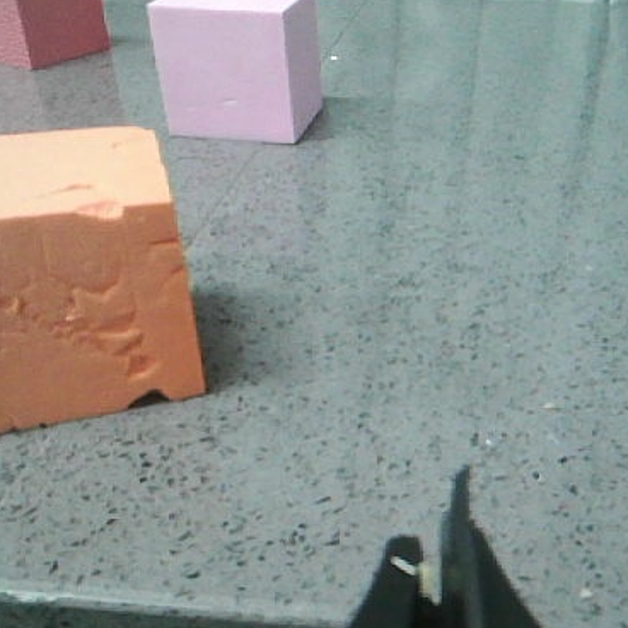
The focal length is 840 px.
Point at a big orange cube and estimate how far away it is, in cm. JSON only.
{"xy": [36, 243], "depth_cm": 20.0}
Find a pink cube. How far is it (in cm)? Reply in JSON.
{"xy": [236, 45], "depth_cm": 38.2}
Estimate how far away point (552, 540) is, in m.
0.195
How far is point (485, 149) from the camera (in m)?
0.407
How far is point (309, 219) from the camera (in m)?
0.338
